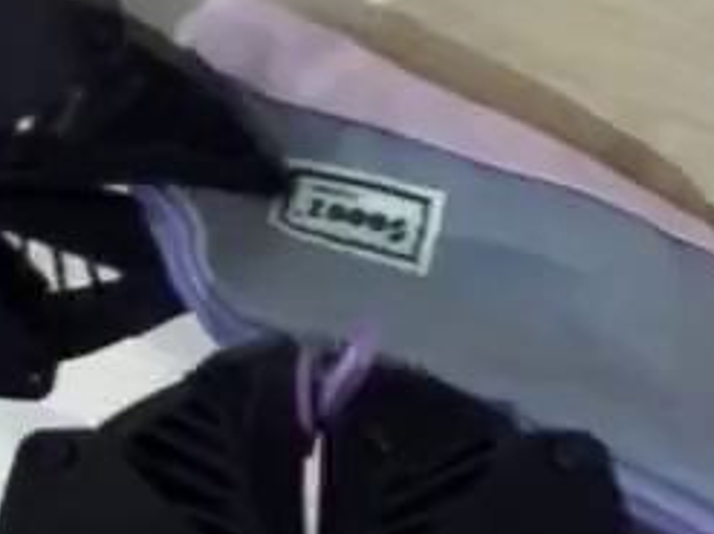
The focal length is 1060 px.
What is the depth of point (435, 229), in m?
0.24
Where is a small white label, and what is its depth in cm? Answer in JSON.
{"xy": [357, 212], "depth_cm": 24.5}
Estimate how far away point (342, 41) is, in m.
0.27
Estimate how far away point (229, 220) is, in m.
0.24
